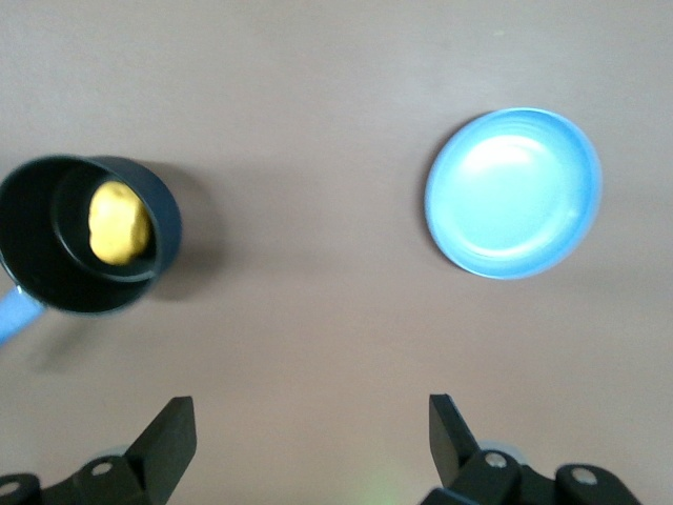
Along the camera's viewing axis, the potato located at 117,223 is 44.4 centimeters out.
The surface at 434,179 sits 46.6 centimeters from the camera.
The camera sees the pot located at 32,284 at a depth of 42.8 centimeters.
